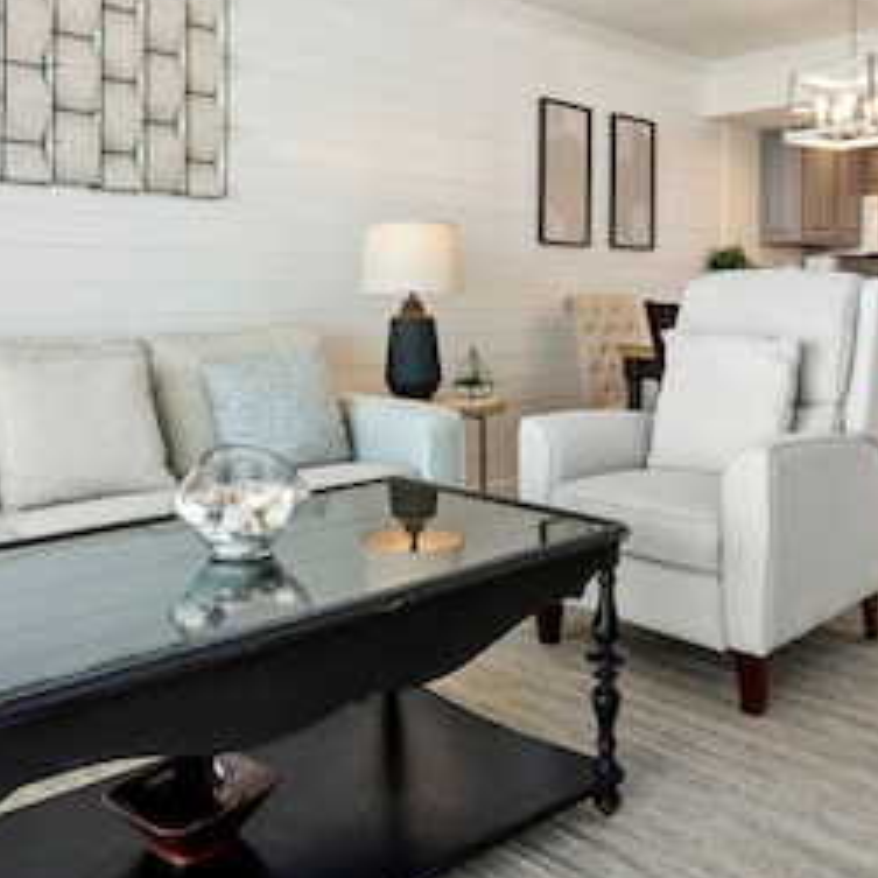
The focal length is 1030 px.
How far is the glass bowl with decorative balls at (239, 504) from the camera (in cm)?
189.0
